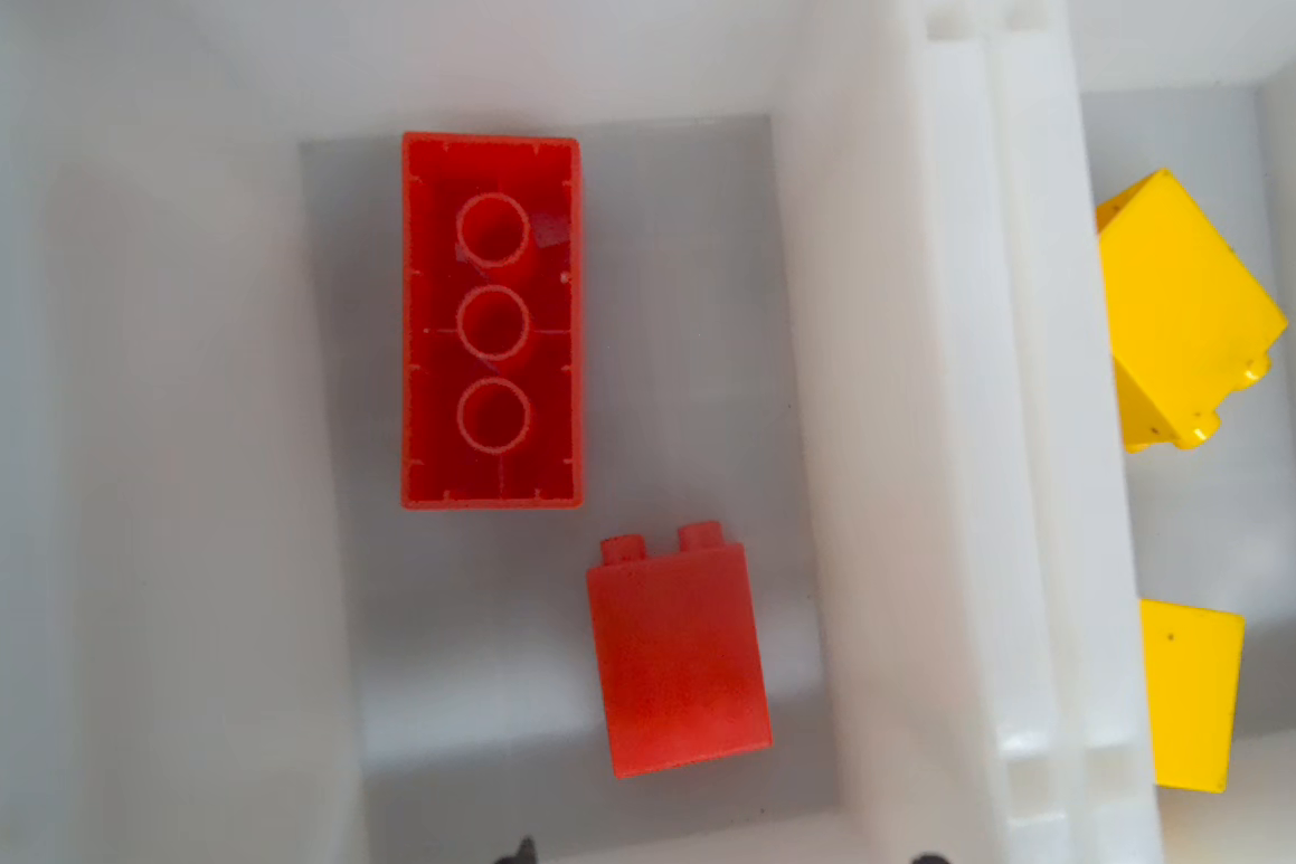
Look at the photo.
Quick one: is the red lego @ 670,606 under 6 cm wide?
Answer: Yes
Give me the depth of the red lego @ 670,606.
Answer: 14.8 cm
